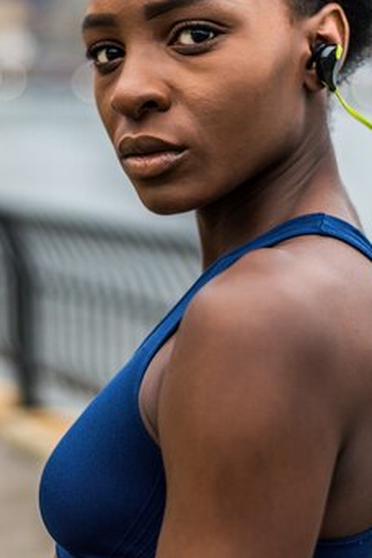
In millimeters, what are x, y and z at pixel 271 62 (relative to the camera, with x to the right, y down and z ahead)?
(65, -163, 947)

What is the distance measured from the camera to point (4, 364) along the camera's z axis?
765cm

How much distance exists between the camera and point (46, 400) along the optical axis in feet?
18.0

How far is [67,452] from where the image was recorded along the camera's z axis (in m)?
1.05

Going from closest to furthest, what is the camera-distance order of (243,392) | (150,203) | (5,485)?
(243,392), (150,203), (5,485)

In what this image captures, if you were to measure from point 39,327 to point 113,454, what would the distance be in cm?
454

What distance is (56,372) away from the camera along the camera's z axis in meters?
5.55

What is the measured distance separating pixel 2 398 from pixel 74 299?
1.86 ft

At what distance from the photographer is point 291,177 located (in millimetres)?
1023

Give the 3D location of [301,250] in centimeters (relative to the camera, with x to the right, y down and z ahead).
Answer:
(8, -2, 93)

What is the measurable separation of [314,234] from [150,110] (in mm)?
158

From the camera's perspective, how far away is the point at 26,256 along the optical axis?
5.48 m

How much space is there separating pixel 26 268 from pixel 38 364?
0.42 metres

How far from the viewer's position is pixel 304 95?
3.27 ft

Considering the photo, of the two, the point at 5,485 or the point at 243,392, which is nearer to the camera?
the point at 243,392

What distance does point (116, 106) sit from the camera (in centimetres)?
97

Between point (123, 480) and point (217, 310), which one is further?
point (123, 480)

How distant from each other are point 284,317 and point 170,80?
0.72 ft

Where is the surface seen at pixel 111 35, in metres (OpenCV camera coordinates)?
(-0.06, -0.19, 1.00)

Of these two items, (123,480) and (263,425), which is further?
(123,480)

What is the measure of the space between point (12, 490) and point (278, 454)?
12.0ft

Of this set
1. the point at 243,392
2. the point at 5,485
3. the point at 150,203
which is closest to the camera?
the point at 243,392

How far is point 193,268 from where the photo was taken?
4815 millimetres
